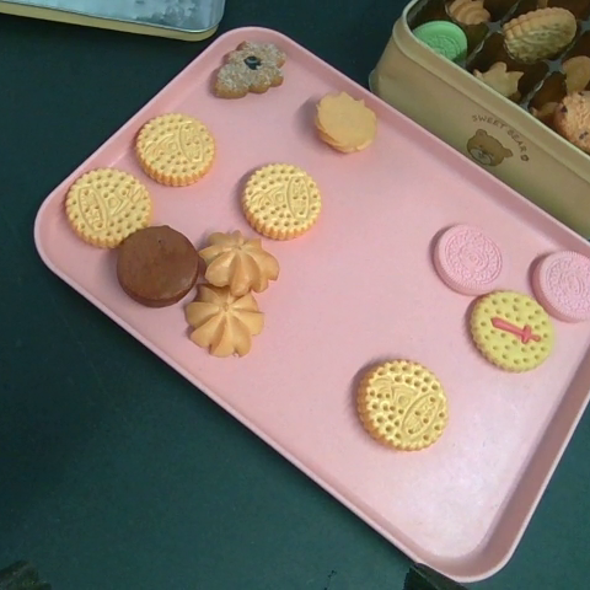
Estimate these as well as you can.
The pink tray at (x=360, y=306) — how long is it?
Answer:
Approximately 30.7 cm
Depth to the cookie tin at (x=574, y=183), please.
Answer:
Approximately 31.0 cm
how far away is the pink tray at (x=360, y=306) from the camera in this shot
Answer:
Approximately 30.8 cm
